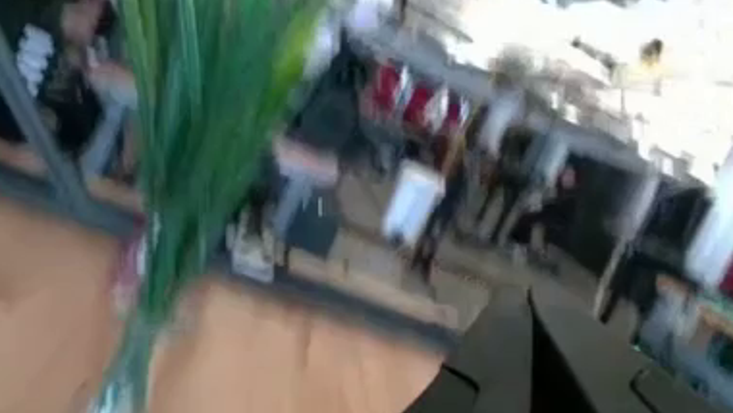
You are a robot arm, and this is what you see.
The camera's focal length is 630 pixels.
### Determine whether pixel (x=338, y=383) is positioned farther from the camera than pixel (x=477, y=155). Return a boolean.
False

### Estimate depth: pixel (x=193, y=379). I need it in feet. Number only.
1.8

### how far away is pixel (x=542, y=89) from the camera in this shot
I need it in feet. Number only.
16.5

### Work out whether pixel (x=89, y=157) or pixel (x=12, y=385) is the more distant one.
pixel (x=89, y=157)

